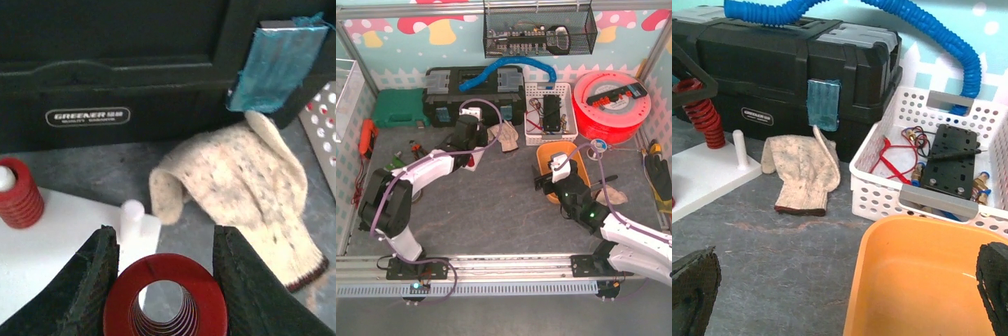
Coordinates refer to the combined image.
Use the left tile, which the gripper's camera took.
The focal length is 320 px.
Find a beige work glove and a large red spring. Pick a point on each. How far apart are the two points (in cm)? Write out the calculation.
Beige work glove: at (247, 185), depth ≈ 23.2 cm
Large red spring: at (165, 307), depth ≈ 22.2 cm
Offset in the image plane ≈ 10.4 cm
Depth offset = 23.2 - 22.2 = 1.0 cm
Total distance = √(offset in the image plane² + depth offset²) = √(10.4² + 1.0²) = 10.4 cm
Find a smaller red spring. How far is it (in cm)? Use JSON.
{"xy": [11, 191], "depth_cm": 19.0}
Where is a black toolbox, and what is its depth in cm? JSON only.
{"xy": [67, 38], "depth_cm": 16.9}
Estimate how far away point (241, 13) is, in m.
0.168
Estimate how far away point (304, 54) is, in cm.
19.6
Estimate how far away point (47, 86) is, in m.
0.187
